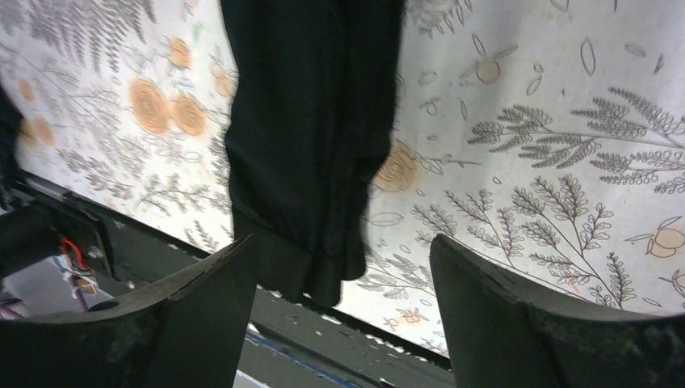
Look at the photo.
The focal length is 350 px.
- From the camera, how far is the spot at pixel (558,91)?
- 13.7 centimeters.
- Next: the spot at pixel (348,350) or the spot at pixel (383,185), which is closer to the camera?
- The spot at pixel (383,185).
- what's the gap in depth from the spot at pixel (204,265) to the spot at pixel (419,191)
- 7.5 centimeters.
- Can you see whether the spot at pixel (74,295) or the spot at pixel (123,67) is farther from the camera?
- The spot at pixel (74,295).
- Distance of the spot at pixel (383,185) relative to the spot at pixel (204,265)?
- 10.8 centimeters.
